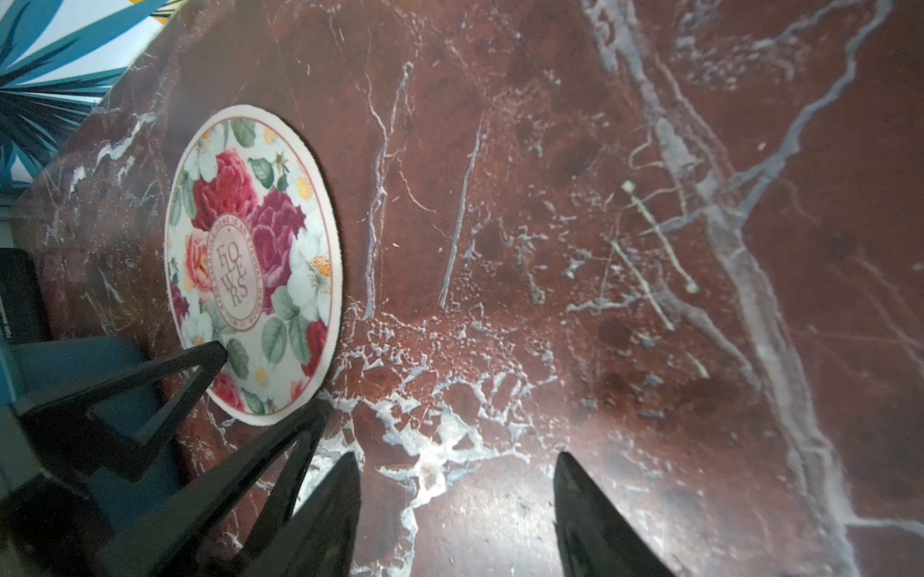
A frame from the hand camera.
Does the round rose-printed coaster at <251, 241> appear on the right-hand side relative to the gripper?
nope
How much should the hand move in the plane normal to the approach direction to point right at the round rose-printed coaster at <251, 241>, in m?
0.120 to the left; 0.024 up
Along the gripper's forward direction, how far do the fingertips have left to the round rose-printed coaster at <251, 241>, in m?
0.117
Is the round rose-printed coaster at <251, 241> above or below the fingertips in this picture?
above
